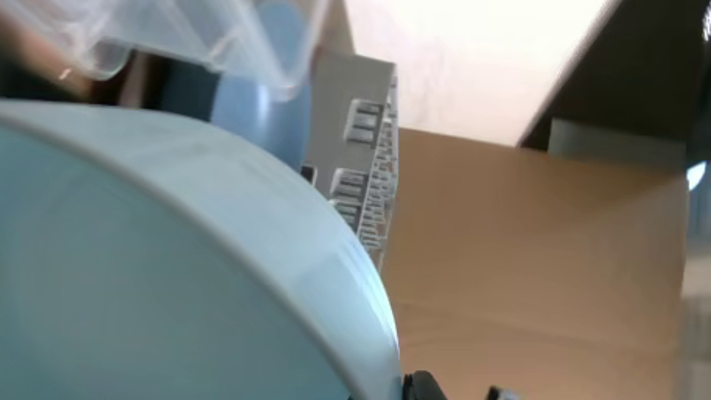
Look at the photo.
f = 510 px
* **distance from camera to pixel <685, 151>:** 113.4 cm
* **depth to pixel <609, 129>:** 112.9 cm
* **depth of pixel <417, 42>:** 81.5 cm
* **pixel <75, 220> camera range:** 10.9 cm
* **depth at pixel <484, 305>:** 111.3 cm
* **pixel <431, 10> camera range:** 71.8 cm
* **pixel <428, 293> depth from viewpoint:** 113.0 cm
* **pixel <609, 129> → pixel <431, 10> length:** 63.8 cm
